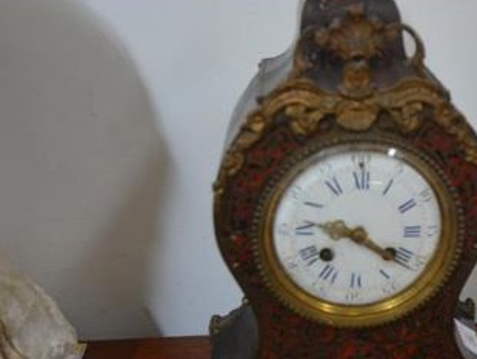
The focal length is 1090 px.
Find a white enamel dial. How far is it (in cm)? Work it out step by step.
Pixel: (356, 225)
Edges: (277, 259), (433, 190)
Size in the image = sqrt((433 - 277)^2 + (259 - 190)^2) = 171 px
True size: about 11.5 cm
Depth = focal length * true size / size in the image = 1090 * 11.5 / 171 = 73.3 cm
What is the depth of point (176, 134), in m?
0.938
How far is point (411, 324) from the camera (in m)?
0.773
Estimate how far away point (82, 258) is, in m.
0.980
